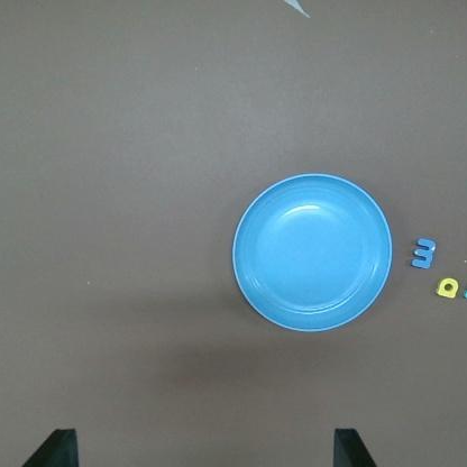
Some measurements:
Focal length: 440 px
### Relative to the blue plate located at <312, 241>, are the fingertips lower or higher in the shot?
Lower

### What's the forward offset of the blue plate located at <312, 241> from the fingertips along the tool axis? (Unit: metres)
0.398 metres

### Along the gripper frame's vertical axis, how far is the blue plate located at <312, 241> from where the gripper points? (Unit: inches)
Up: 2.7 inches

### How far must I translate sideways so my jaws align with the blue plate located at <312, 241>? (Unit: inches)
Right: 4.3 inches

